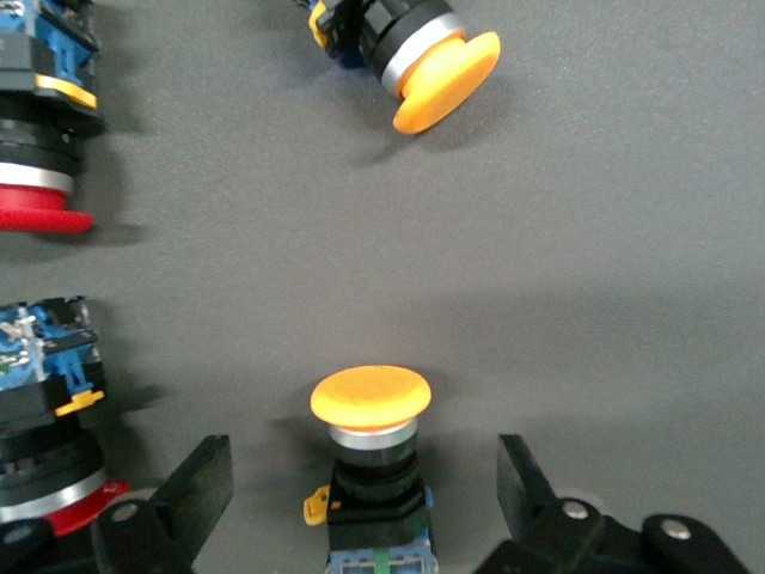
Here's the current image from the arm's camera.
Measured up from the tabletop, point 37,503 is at 31 mm.
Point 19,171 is 29 mm above the tabletop.
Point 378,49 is 25 mm above the tabletop.
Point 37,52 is 28 mm above the tabletop.
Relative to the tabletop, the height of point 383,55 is 25 mm.
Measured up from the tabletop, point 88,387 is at 18 mm.
